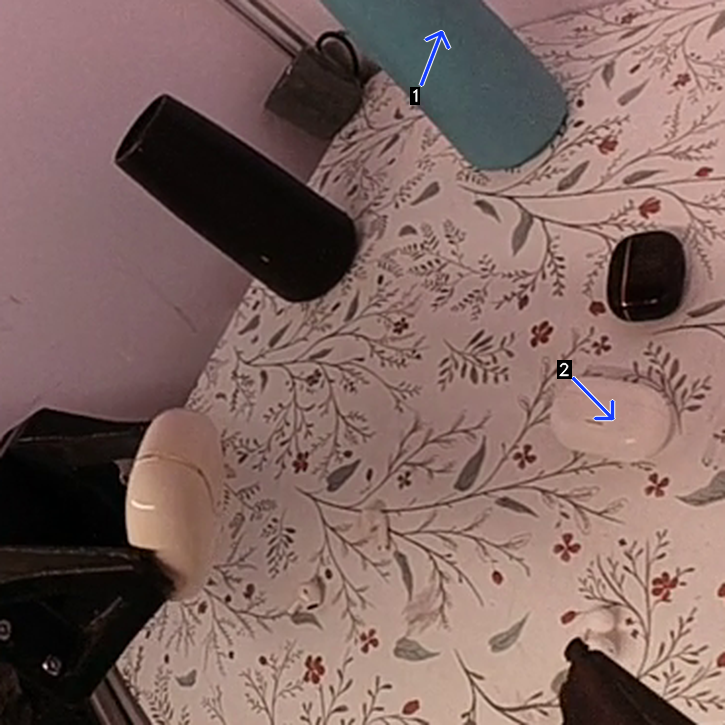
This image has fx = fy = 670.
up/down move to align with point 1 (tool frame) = up: 4.5 in
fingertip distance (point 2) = 10.0 in
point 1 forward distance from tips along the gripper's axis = 15.1 in
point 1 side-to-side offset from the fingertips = right: 4.0 in
